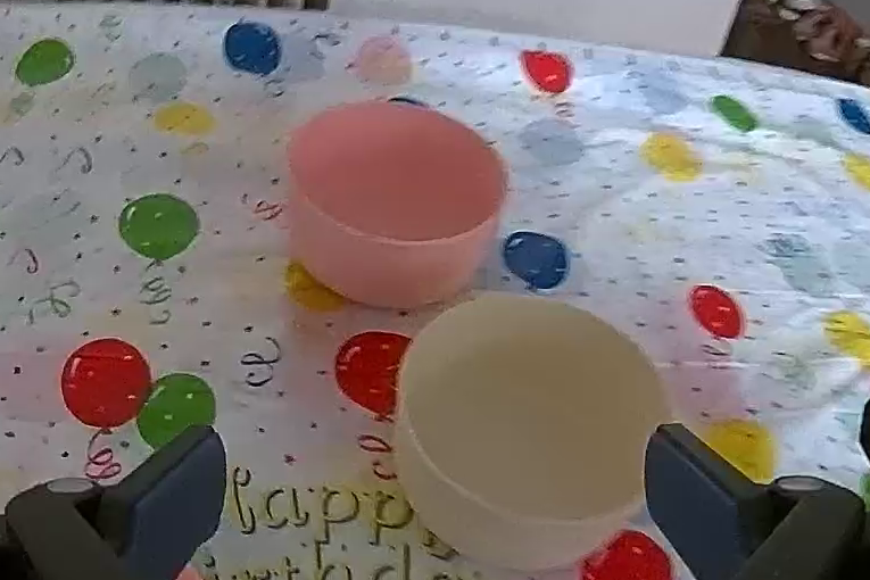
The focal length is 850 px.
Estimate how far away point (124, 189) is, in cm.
45.0
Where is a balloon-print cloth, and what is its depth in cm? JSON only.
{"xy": [25, 265], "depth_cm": 39.4}
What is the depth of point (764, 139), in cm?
61.8
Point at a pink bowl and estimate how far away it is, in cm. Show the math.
Pixel: (398, 189)
Endpoints: (289, 202), (501, 206)
Span in pixels = sqrt((501 - 289)^2 + (206 - 202)^2) = 212 px
Physical span ≈ 10.7 cm
Distance = focal length * physical span / span in pixels = 850 * 10.7 / 212 = 42.9 cm
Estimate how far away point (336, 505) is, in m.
0.335
